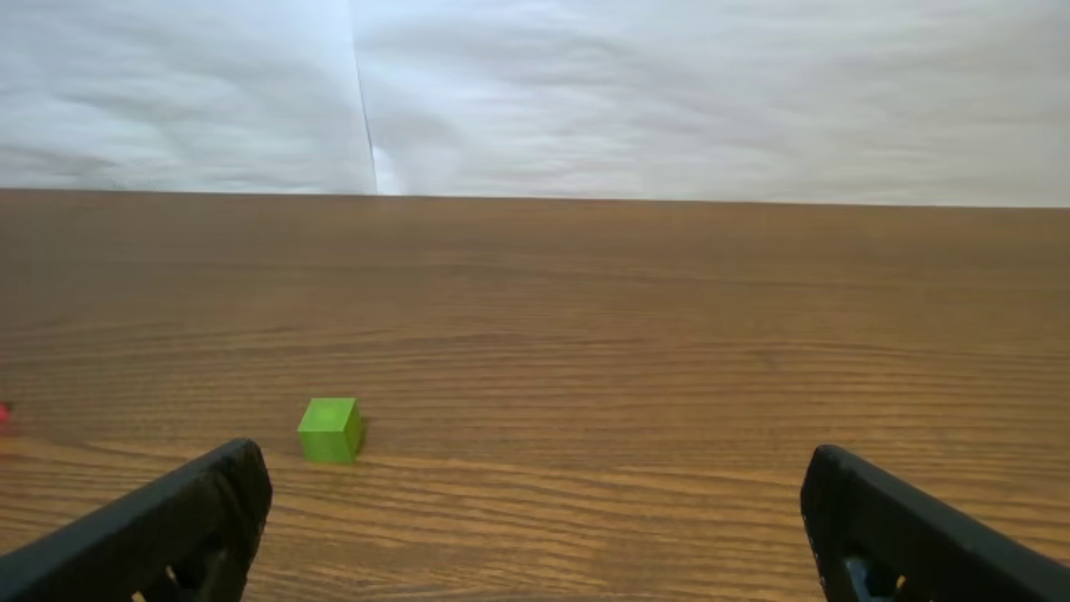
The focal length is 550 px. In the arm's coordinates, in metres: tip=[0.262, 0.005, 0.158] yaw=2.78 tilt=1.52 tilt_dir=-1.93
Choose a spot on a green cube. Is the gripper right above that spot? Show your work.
Green cube: pixel (331, 428)
Spot straight below the gripper: below the image
Gap right in the image ~ -0.118 m
Gap up in the image ~ 0.155 m
Image right, in the arm's axes = (cos(yaw), sin(yaw)) = (cos(2.78), sin(2.78)) = (-0.935, 0.354)
Image up, in the arm's axes = (-sin(yaw), cos(yaw)) = (-0.354, -0.935)
Move = gap right * image right + gap up * image up = -0.118 * (-0.935, 0.354) + 0.155 * (-0.354, -0.935) = (0.055, -0.187) m
Target = tip + move = (0.262, 0.005) + (0.055, -0.187) = (0.317, -0.182) m
Length of the move = sqrt(0.055**2 + (-0.187)**2) = 0.195 m
Lined up (within 0.02 m)? 0.195 >= 0.02, so no
